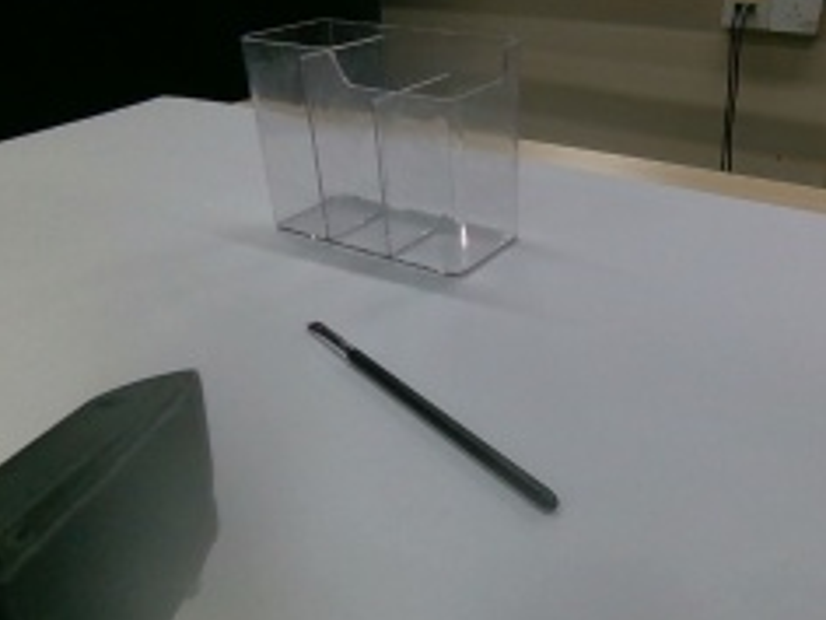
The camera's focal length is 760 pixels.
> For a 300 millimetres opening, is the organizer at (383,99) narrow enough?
yes
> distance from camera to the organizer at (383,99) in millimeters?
It's about 333 millimetres away.
